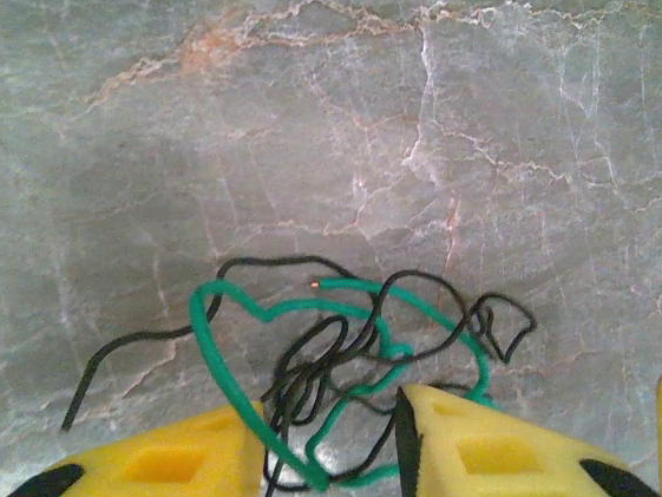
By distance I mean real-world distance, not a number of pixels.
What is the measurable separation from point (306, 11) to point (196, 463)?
0.347ft

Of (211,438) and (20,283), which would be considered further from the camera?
(20,283)

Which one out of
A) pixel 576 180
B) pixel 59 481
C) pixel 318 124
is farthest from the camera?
pixel 576 180

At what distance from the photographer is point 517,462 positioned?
0.066 meters

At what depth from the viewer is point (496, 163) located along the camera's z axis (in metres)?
0.147

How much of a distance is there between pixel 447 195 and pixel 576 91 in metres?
0.062

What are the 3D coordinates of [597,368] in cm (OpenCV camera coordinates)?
(10.2, 4.6, 17.9)

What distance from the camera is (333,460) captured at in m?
0.138

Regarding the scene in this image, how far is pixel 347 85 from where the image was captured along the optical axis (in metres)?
0.125

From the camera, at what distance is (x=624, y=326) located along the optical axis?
182 millimetres

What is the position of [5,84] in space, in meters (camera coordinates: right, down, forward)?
(-0.069, -0.035, 0.095)

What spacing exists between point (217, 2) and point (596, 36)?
12.8cm

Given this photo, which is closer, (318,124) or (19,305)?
(19,305)

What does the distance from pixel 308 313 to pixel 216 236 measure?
0.033 meters

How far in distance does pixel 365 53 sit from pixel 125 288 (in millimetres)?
87

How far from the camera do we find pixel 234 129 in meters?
0.115

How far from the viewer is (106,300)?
0.109m

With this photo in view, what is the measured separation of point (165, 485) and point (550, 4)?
0.549 ft

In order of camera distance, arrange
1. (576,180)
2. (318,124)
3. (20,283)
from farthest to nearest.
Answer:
1. (576,180)
2. (318,124)
3. (20,283)

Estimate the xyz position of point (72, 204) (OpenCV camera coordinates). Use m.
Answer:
(-0.058, -0.010, 0.103)

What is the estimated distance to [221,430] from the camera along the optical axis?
7.5 cm

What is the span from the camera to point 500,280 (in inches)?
6.07
